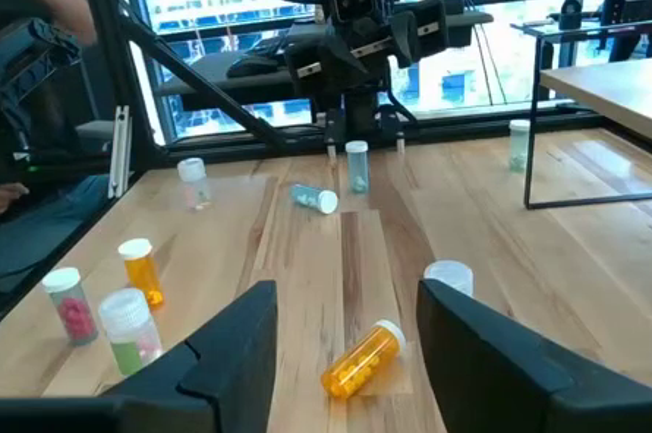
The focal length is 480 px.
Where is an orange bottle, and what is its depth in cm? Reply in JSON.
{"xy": [364, 362], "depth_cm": 31.7}
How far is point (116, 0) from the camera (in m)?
0.684
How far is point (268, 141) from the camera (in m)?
0.764
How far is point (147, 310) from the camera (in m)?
0.336
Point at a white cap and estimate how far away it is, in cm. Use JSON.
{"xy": [63, 280], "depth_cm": 36.5}
